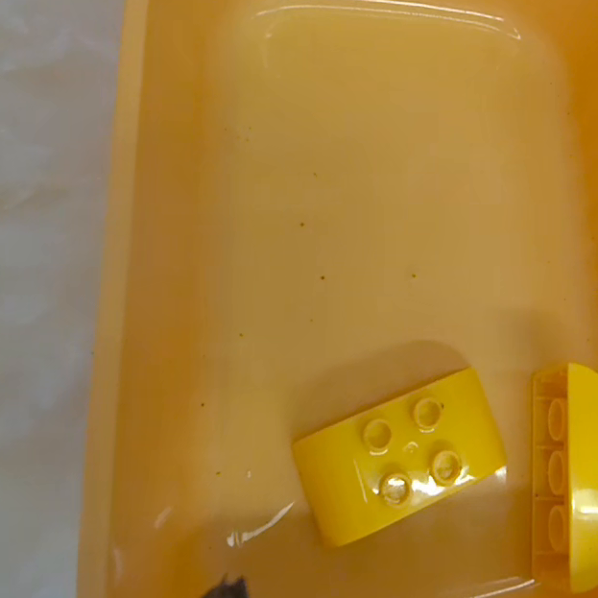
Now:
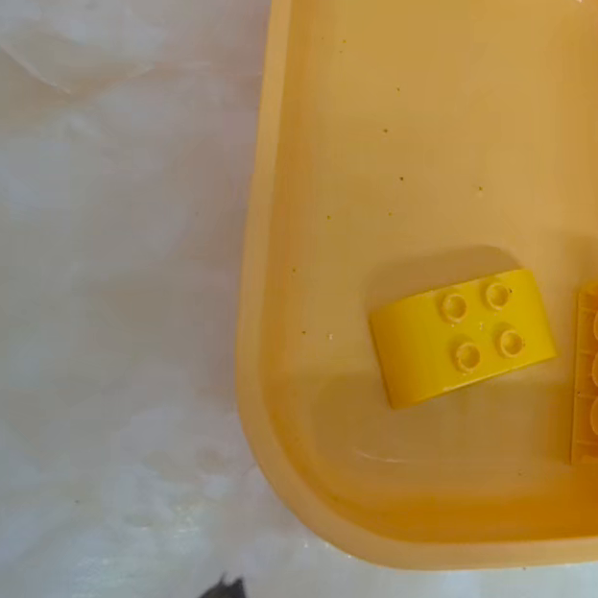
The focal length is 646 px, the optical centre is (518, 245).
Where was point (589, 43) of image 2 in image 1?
[533, 86]
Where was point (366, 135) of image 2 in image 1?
[279, 234]
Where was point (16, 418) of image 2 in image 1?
out of view
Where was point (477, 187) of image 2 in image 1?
[410, 274]
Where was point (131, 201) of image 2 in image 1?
[16, 350]
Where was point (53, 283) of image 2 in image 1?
out of view
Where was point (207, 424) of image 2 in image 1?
hidden
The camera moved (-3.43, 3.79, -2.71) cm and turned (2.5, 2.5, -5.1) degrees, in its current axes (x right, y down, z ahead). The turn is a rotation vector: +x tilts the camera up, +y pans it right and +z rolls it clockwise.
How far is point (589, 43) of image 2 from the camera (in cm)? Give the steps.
Match in image 1: (533, 86)
Lens distortion: small, but non-square pixels can throw off triangulation
Estimated depth ≈ 30.3 cm
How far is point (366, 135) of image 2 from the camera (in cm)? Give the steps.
Match in image 1: (279, 234)
Lens distortion: small, but non-square pixels can throw off triangulation
Estimated depth ≈ 24.9 cm
